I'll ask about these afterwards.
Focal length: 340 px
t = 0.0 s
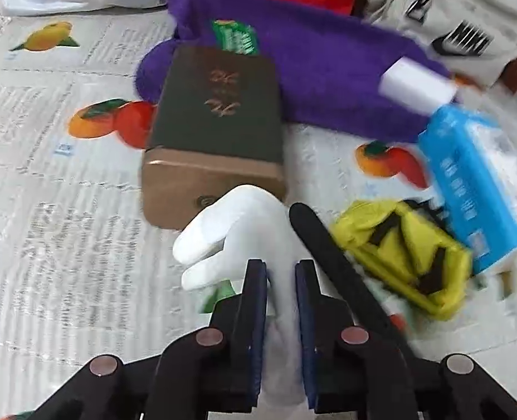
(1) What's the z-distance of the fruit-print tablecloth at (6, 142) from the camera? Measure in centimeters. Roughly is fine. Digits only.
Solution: 21
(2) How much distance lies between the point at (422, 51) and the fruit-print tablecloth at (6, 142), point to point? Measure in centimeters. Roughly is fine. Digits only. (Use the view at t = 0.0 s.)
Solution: 51
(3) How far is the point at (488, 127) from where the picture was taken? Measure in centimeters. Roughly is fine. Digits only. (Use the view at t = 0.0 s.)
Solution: 28
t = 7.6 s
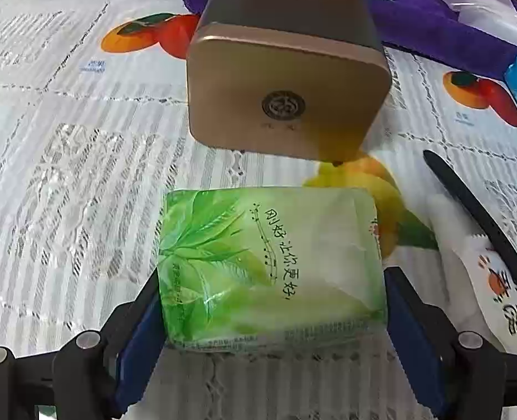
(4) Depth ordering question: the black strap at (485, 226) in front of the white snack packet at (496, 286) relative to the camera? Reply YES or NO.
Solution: NO
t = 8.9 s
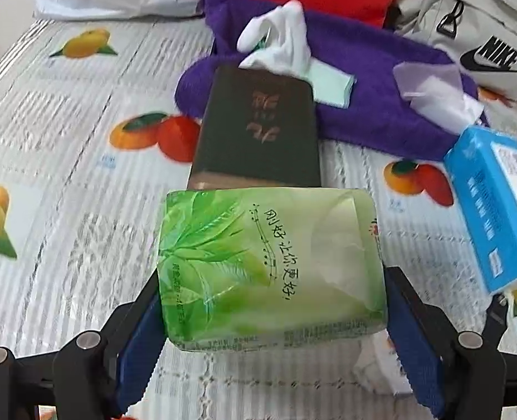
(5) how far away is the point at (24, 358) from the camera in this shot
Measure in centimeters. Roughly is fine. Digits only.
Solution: 7
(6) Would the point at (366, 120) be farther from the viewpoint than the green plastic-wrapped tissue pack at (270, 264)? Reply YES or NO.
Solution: YES
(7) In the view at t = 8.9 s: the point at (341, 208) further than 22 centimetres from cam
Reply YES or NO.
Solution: NO
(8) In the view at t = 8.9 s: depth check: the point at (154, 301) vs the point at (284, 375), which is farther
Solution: point at (284, 375)
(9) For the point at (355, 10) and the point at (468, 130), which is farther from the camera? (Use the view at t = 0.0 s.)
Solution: point at (355, 10)
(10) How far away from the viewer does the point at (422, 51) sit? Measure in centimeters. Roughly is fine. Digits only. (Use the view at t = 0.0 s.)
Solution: 41
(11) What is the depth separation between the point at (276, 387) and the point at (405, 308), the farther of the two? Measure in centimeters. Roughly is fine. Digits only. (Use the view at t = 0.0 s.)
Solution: 11
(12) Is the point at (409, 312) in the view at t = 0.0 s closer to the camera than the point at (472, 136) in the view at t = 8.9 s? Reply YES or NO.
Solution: YES
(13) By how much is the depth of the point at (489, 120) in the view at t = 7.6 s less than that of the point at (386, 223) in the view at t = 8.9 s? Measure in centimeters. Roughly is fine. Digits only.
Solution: 7
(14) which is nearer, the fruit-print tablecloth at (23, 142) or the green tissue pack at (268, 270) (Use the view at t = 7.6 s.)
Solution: green tissue pack
